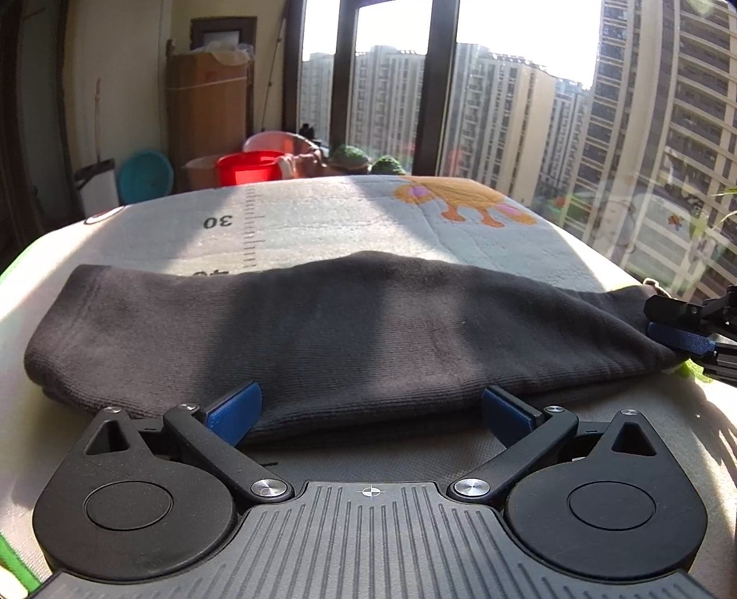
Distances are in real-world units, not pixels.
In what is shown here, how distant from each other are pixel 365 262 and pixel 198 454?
0.165m

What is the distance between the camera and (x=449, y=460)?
13.7 cm

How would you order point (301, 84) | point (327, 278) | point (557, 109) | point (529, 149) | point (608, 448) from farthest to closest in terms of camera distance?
point (301, 84)
point (529, 149)
point (557, 109)
point (327, 278)
point (608, 448)

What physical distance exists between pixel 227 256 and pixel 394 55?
148.7 cm

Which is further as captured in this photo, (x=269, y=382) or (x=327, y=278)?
(x=327, y=278)

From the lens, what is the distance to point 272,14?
162.7 centimetres

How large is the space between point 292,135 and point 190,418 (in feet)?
6.931

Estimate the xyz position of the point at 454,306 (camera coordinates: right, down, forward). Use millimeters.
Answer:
(49, 2, 200)

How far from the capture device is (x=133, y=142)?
5.057ft

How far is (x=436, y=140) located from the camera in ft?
3.965

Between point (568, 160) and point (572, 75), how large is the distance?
29.1 cm

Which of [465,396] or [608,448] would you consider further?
[465,396]

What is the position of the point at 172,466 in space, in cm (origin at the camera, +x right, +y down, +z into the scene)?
(-4.5, 3.7, 6.2)

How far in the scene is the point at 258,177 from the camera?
4.356 ft

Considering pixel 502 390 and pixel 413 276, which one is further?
pixel 413 276

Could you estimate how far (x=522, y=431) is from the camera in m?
0.099

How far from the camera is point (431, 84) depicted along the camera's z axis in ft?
3.555

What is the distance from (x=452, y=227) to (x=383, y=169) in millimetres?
1191

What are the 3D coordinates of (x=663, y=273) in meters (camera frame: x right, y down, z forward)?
(0.885, -0.090, 0.760)

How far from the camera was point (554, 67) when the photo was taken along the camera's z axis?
2.584ft

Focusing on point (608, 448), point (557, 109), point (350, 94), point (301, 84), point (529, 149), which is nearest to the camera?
point (608, 448)

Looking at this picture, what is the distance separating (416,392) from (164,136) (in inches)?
88.41

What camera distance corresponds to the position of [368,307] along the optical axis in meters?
0.194
